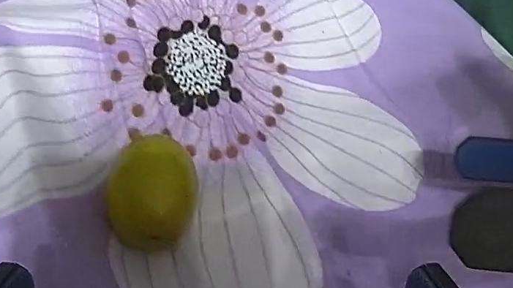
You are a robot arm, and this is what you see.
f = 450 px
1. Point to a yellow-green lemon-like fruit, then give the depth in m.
<152, 191>, 0.153 metres
